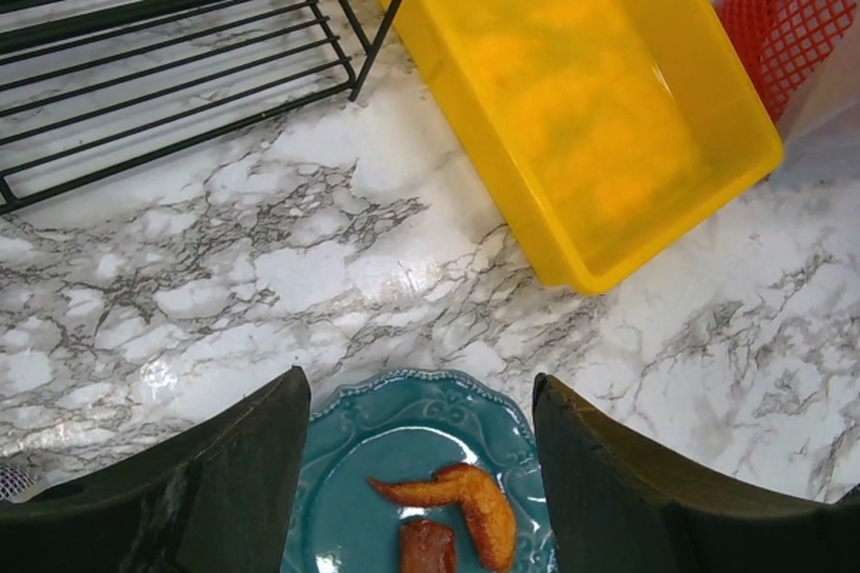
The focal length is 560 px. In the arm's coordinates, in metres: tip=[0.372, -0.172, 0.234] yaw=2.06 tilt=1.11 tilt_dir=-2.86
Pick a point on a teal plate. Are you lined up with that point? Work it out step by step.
Teal plate: at (397, 426)
Going straight down, the gripper lands at: (294, 411)
Error right in the image ≈ 0.064 m
Error up in the image ≈ -0.010 m
Image right, in the arm's axes = (cos(yaw), sin(yaw)) = (cos(2.06), sin(2.06)) = (-0.470, 0.883)
Image up, in the arm's axes = (-sin(yaw), cos(yaw)) = (-0.883, -0.470)
Move = error right * image right + error up * image up = 0.064 * (-0.470, 0.883) + (-0.010) * (-0.883, -0.470) = (-0.021, 0.061) m
Goal = tip + move = (0.372, -0.172) + (-0.021, 0.061) = (0.351, -0.111) m
Length of the move = sqrt((-0.021)^2 + 0.061^2) = 0.065 m
Lined up (within 0.02 m)? 0.065 >= 0.02, so no
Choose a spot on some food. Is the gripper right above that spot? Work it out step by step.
Food: at (426, 540)
Going straight down, the gripper lands at: (294, 411)
Error right in the image ≈ 0.079 m
Error up in the image ≈ -0.078 m
Image right, in the arm's axes = (cos(yaw), sin(yaw)) = (cos(2.06), sin(2.06)) = (-0.470, 0.883)
Image up, in the arm's axes = (-sin(yaw), cos(yaw)) = (-0.883, -0.470)
Move = error right * image right + error up * image up = 0.079 * (-0.470, 0.883) + (-0.078) * (-0.883, -0.470) = (0.032, 0.106) m
Goal = tip + move = (0.372, -0.172) + (0.032, 0.106) = (0.404, -0.066) m
Length of the move = sqrt(0.032^2 + 0.106^2) = 0.111 m
Lined up (within 0.02 m)? 0.111 >= 0.02, so no
